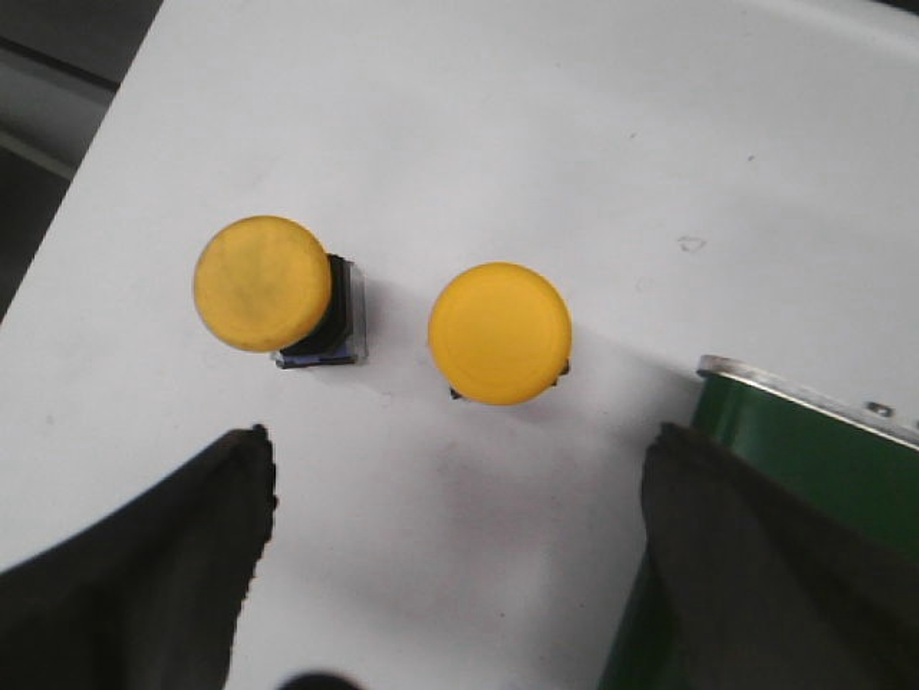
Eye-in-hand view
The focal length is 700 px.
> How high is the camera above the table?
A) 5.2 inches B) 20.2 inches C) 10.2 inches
C)
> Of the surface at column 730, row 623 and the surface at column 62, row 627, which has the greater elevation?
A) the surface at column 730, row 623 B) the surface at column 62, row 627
B)
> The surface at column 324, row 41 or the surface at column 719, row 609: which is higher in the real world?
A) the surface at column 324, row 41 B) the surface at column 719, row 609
B)
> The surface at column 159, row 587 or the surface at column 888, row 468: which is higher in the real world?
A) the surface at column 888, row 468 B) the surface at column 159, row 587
B)
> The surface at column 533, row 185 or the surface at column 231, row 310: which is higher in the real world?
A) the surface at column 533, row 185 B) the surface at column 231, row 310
B)
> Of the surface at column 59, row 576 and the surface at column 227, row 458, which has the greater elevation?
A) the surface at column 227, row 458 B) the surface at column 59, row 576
B)
